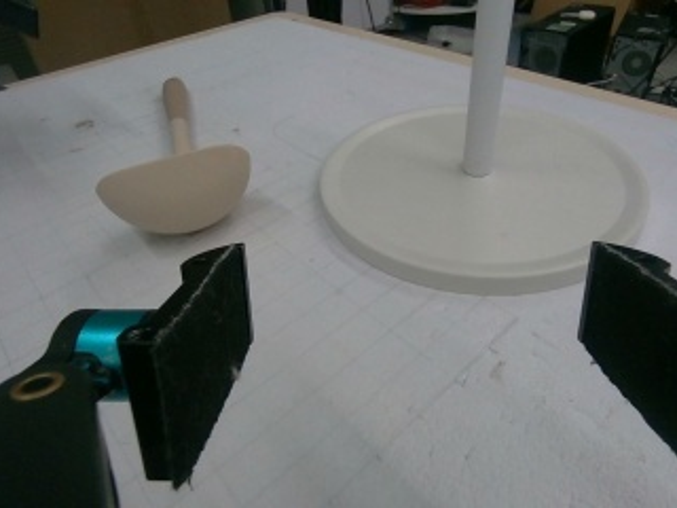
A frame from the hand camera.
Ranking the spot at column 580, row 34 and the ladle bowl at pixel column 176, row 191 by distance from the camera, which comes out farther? the spot at column 580, row 34
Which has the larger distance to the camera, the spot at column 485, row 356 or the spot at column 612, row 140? the spot at column 612, row 140
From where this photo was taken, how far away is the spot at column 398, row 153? 0.318 meters
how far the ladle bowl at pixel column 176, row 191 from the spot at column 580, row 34 1.634 meters
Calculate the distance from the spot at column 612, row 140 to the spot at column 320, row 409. 0.272 meters
